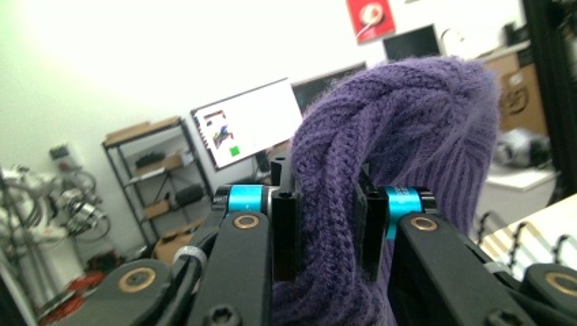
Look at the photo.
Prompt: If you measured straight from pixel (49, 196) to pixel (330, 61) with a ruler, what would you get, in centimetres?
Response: I get 291.1 cm.

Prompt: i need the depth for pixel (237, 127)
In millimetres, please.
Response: 1704 mm, roughly.

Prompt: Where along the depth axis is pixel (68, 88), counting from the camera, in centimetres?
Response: It's roughly 276.5 cm from the lens.

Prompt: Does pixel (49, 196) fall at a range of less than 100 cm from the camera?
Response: nope

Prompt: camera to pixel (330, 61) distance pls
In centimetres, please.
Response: Looks like 321.0 cm.

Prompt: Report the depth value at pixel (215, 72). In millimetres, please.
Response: Approximately 2988 mm.

